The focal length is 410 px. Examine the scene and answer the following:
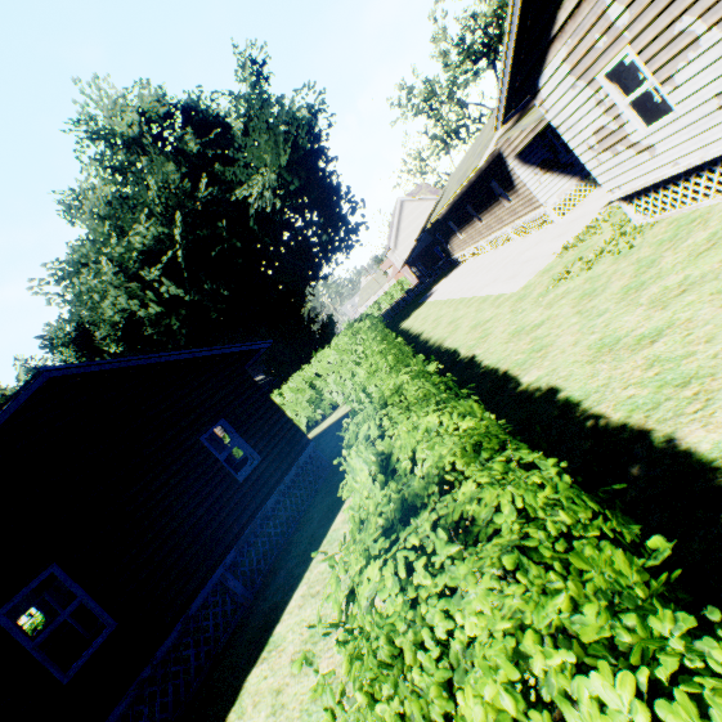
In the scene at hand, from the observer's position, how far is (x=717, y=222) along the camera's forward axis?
25.8 ft

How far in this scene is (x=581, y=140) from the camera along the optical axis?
10.3m

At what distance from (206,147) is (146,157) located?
14.3ft

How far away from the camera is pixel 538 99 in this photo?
10.4 meters

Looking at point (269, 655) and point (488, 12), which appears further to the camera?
point (488, 12)

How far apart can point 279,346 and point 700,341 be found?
31.9 metres

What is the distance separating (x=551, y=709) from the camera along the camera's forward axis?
306 centimetres

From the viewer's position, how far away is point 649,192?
32.4ft

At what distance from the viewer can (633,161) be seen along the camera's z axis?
9.42 metres

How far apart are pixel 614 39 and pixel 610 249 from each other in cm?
489

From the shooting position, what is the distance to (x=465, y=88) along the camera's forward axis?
44.2m

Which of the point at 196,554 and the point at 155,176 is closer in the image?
the point at 196,554

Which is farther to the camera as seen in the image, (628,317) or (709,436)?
(628,317)

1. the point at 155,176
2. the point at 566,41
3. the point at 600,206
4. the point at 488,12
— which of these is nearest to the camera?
the point at 566,41

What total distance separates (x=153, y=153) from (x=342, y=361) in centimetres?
2211

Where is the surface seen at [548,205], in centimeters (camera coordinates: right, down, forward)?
(864, -719, 1918)

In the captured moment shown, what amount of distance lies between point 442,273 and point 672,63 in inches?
1548

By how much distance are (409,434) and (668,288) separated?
6.25 meters

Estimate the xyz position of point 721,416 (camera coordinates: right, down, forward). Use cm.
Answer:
(367, 56, 430)

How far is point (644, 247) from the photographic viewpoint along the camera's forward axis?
372 inches

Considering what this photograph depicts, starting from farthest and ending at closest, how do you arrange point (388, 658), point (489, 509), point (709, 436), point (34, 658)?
point (34, 658) → point (709, 436) → point (489, 509) → point (388, 658)

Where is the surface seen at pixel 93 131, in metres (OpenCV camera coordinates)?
(-20.98, -17.94, 31.62)

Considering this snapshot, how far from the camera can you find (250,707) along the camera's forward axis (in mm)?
6073
